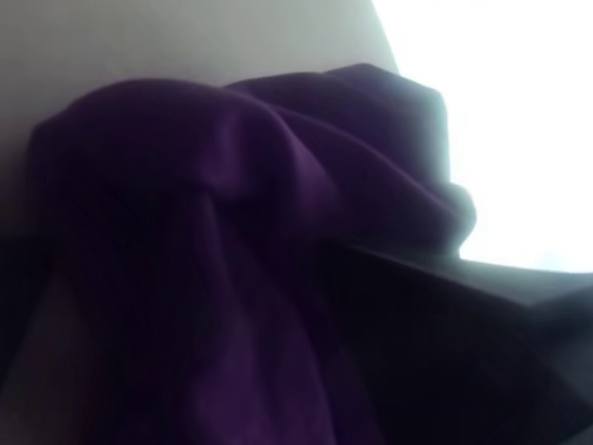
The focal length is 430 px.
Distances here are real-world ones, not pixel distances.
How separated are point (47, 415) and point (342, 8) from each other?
38.9cm

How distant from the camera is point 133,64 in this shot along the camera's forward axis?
139 millimetres

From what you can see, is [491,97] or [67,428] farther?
[491,97]

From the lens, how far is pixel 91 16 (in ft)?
0.406

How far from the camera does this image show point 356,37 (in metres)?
0.380

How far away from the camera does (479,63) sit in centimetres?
59.2

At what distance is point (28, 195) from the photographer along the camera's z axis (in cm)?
9.7

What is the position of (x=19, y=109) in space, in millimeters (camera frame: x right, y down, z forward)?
(-76, -29, 99)

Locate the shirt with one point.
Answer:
(212, 164)

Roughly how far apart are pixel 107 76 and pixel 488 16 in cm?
62.4

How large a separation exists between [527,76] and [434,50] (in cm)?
15.7

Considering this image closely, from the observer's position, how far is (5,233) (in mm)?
93

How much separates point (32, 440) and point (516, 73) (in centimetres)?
69.1

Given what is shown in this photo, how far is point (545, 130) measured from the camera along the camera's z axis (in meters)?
0.579

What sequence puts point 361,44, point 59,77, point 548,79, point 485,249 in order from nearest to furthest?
1. point 59,77
2. point 361,44
3. point 548,79
4. point 485,249

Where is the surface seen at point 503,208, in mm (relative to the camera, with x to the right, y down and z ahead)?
(333, -7, 636)

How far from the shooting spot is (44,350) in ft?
0.311

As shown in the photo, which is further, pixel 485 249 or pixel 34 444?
pixel 485 249
